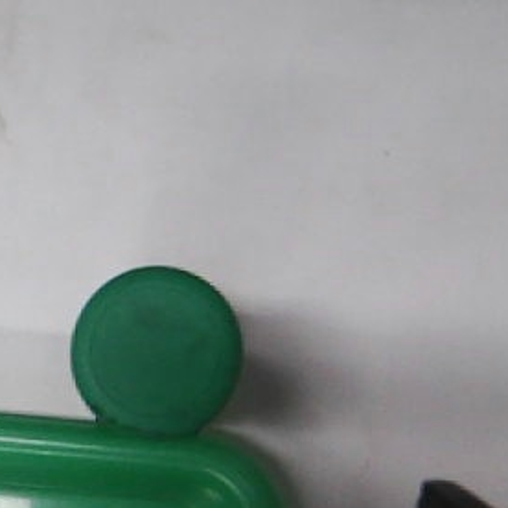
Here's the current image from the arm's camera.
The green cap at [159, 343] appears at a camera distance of 8 inches.
